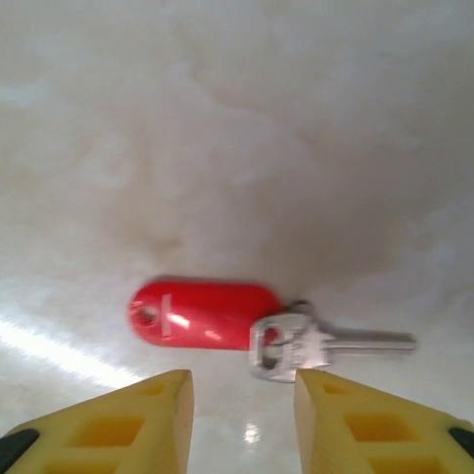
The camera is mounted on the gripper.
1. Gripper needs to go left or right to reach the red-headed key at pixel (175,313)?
It's left for the red-headed key at pixel (175,313).
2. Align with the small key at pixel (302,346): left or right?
right
